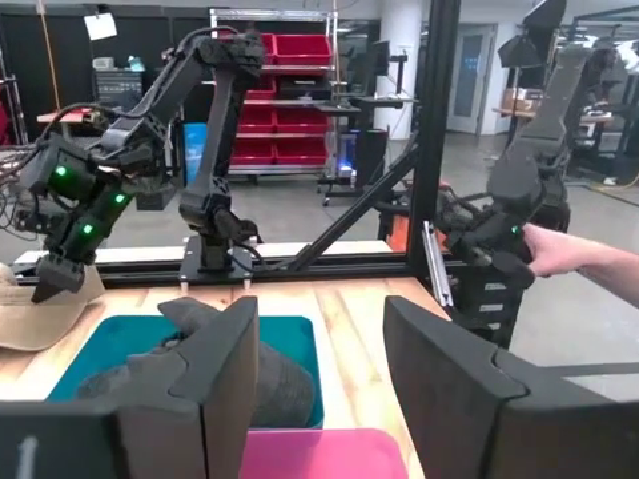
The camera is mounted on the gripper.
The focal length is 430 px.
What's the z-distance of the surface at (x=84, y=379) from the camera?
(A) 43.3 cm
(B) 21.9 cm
(A)
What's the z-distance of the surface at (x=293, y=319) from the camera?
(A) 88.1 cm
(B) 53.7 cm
(B)
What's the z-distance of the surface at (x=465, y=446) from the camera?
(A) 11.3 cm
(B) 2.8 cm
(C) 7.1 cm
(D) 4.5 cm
(C)
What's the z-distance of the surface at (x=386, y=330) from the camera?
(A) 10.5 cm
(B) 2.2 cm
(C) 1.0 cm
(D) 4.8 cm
(A)
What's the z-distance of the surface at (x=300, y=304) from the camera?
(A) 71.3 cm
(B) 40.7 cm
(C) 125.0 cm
(A)
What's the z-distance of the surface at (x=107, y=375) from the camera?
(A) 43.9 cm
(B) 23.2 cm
(A)
